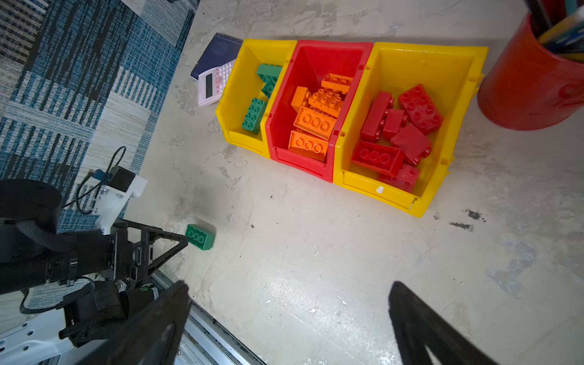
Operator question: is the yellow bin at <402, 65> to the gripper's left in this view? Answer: No
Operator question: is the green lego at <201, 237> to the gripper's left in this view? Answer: Yes
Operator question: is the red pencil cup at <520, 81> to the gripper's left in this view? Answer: No
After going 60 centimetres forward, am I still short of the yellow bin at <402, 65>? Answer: No
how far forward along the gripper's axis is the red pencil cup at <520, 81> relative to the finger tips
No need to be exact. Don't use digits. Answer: Sixteen centimetres
